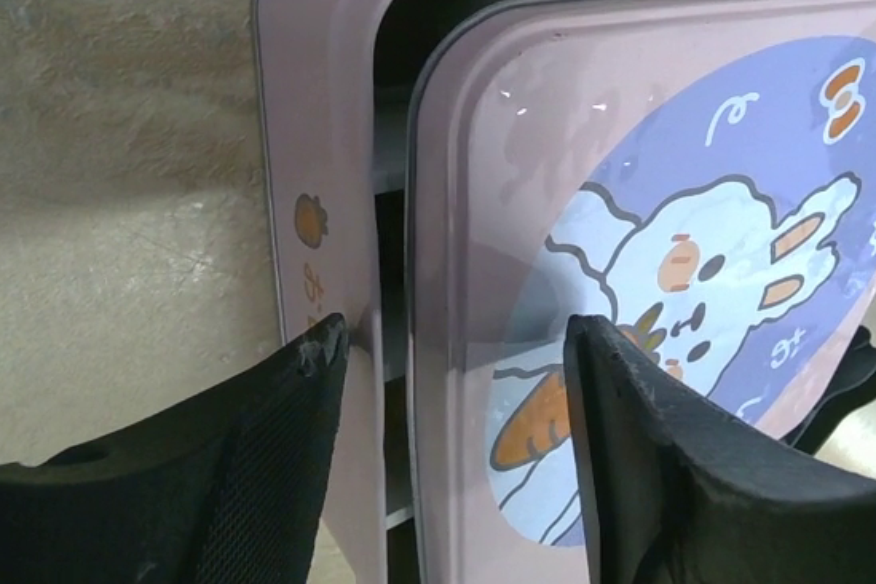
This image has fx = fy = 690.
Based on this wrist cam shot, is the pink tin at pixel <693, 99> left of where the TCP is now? no
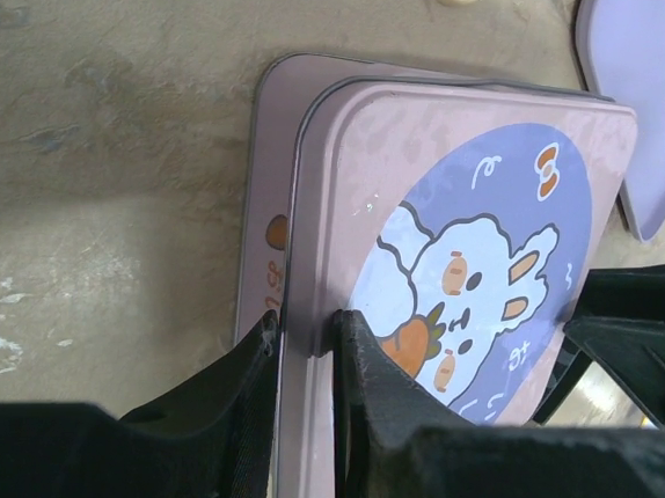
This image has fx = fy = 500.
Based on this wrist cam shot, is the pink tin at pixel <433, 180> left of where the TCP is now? no
